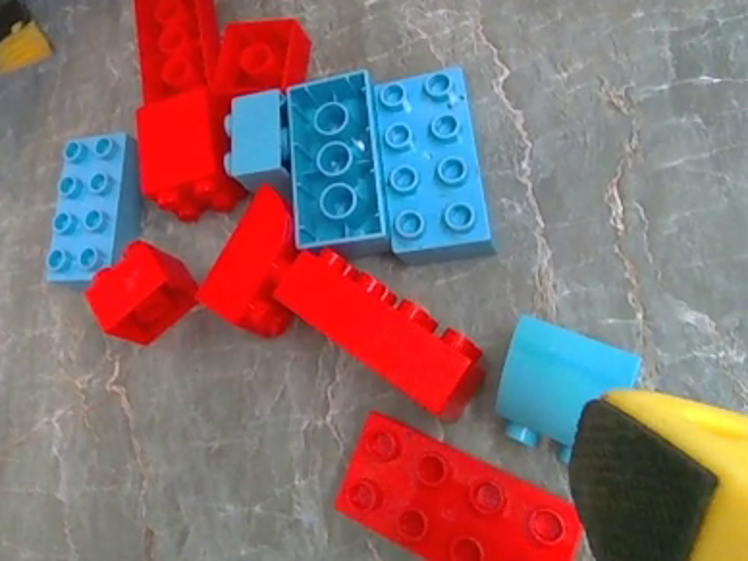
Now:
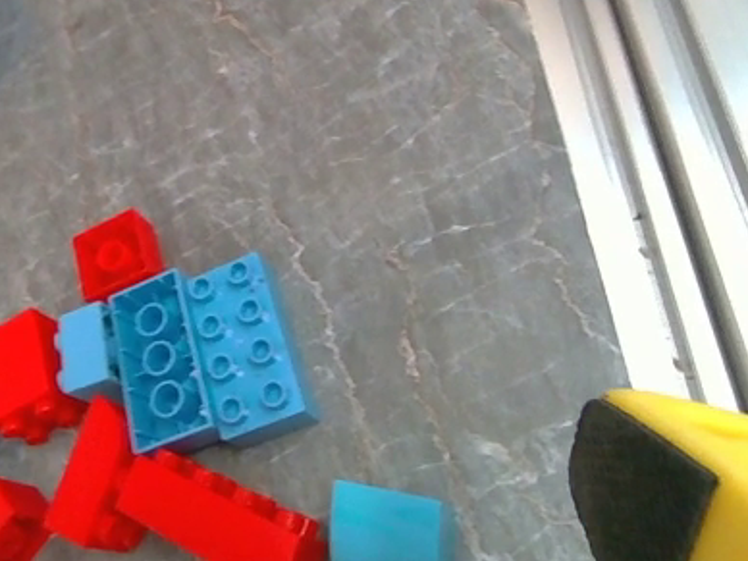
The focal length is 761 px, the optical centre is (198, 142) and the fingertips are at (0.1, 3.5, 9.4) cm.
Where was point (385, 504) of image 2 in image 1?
[573, 347]
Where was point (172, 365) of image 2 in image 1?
[348, 168]
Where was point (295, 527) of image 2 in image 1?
[466, 350]
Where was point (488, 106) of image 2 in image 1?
out of view
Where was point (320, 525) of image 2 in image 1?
[484, 353]
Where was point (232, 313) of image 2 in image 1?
[425, 126]
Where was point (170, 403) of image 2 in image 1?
[340, 206]
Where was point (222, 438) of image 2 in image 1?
[393, 250]
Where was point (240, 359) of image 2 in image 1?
[426, 175]
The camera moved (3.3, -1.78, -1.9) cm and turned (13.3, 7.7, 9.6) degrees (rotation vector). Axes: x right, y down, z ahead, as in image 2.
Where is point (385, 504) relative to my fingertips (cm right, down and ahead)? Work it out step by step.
Same point in image 1: (573, 347)
Lens distortion: small
Without the rotation = (573, 347) rotated by (-13.3, -7.7, -9.6) degrees = (522, 471)
Shift in x = 522 - 385 = 137 px
Pixels from centre = 522 - 198 = 324 px
Depth = (focal length * move right - pixels from centre * move ahead) / shift = (761 * 3.3 - 324 * (-1.9)) / 137 = (2511.3 - (-615.6)) / 137 = 3126.9 / 137 = 22.8 cm
Right of the camera = (x - centre x) * depth / focal length = (385 - 198) * 22.8 / 761 = 5.6 cm
Down from the camera = (y - centre y) * depth / focal length = (504 - 142) * 22.8 / 761 = 10.8 cm
Offset = (right, down, depth) - fingertips = (5.6, 10.8, 22.8) - (0.1, 3.5, 9.4) = (5.5, 7.3, 13.4) cm
Would the fingertips close on that exact spot? no
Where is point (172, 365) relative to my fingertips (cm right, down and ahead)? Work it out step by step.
Same point in image 1: (348, 168)
Lens distortion: small
Without the rotation = (348, 168) rotated by (-13.3, -7.7, -9.6) degrees = (264, 329)
Shift in x = 264 - 172 = 92 px
Pixels from centre = 264 - 198 = 66 px
Depth = (focal length * move right - pixels from centre * move ahead) / shift = (761 * 3.3 - 66 * (-1.9)) / 92 = (2511.3 - (-125.4)) / 92 = 2636.7 / 92 = 28.7 cm
Right of the camera = (x - centre x) * depth / focal length = (172 - 198) * 28.7 / 761 = -1.0 cm
Down from the camera = (y - centre y) * depth / focal length = (365 - 142) * 28.7 / 761 = 8.4 cm
Offset = (right, down, depth) - fingertips = (-1.0, 8.4, 28.7) - (0.1, 3.5, 9.4) = (-1.1, 4.9, 19.3) cm
Would the fingertips close on that exact spot? no
